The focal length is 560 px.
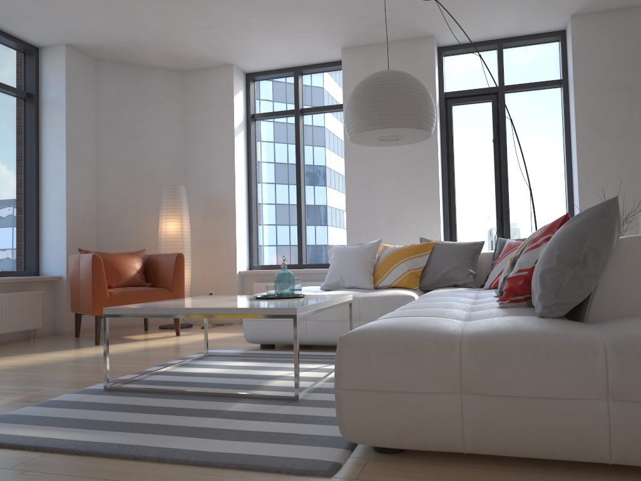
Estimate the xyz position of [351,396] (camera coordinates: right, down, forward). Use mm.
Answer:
(102, 510, 1820)

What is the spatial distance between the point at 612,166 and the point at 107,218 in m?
5.21

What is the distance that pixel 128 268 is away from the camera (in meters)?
5.30

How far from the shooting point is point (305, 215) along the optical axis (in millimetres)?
6612

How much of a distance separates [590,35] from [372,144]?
9.84ft

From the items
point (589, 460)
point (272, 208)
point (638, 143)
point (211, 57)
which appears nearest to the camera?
point (589, 460)

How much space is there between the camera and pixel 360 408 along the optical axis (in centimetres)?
181

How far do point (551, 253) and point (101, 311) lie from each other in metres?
3.94

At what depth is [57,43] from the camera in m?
5.74

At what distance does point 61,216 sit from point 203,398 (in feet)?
12.4

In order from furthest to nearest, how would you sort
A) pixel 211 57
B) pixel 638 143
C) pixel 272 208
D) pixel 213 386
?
pixel 272 208 > pixel 211 57 > pixel 638 143 > pixel 213 386

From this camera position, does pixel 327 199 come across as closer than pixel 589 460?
No

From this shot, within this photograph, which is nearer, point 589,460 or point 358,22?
point 589,460

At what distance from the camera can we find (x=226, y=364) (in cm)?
360

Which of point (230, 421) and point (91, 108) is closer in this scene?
point (230, 421)

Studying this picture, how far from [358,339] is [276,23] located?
435 cm

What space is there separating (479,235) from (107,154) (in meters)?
4.20

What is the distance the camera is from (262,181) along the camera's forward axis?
6.79 metres

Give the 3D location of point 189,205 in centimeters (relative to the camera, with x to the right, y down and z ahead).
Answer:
(-154, -42, 655)

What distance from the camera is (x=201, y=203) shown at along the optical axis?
21.3ft

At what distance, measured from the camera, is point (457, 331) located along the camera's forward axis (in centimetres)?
183

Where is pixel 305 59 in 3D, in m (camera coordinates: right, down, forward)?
(-0.17, -2.07, 6.37)

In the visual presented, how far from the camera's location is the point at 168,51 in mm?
6031
